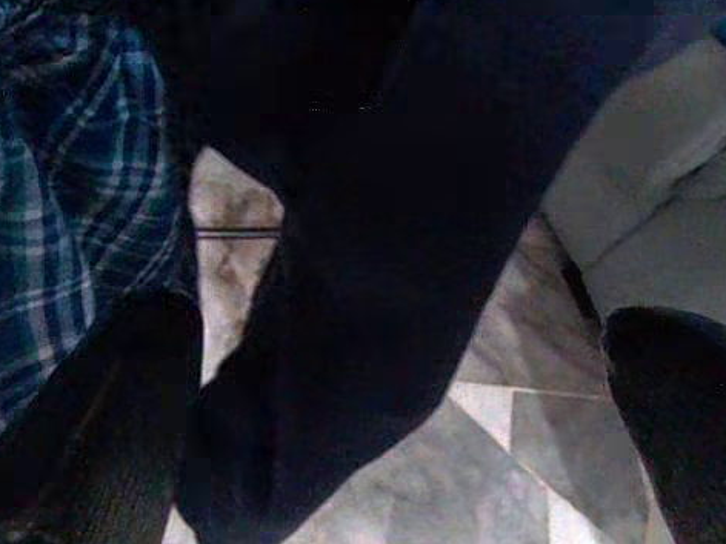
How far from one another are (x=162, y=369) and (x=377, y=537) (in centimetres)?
75.2

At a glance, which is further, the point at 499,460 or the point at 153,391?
the point at 499,460

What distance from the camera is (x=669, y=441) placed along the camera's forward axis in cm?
8.4

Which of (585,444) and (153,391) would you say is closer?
(153,391)

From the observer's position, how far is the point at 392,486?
805mm

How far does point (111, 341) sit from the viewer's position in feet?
0.255

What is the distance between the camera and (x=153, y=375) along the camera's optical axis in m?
0.080

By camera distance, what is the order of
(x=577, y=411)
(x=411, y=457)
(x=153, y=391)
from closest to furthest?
(x=153, y=391), (x=411, y=457), (x=577, y=411)

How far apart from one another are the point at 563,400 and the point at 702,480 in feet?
3.189

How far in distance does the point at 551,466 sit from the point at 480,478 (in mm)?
127

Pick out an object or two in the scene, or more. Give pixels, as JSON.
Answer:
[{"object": "dark sleeve", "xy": [374, 303]}]

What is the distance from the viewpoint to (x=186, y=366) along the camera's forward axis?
9.5 centimetres

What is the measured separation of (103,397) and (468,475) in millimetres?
849

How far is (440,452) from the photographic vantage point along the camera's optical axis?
2.809 feet

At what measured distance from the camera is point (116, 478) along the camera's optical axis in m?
0.067

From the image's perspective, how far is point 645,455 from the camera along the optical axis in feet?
0.299

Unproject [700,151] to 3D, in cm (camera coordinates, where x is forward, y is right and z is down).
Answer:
(84.4, 46.2, -16.5)

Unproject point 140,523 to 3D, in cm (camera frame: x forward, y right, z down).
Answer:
(7.4, -2.7, 3.0)
